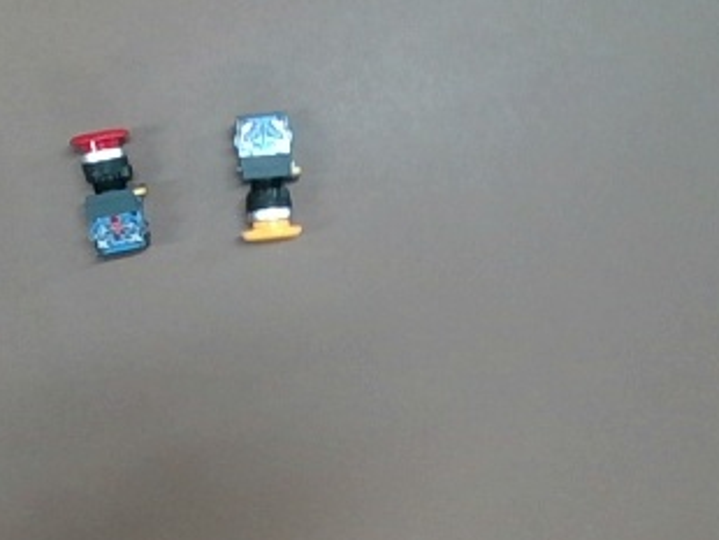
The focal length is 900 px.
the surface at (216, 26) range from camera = 58.5 cm
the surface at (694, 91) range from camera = 62.1 cm
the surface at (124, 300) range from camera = 59.0 cm
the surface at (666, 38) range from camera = 61.7 cm
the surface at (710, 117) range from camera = 62.3 cm
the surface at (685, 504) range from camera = 64.2 cm
